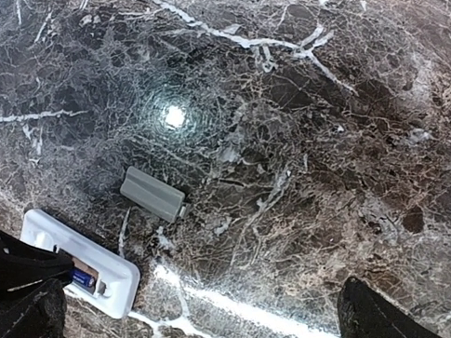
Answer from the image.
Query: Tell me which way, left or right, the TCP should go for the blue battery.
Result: Left.
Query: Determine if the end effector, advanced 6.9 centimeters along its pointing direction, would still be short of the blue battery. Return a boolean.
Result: True
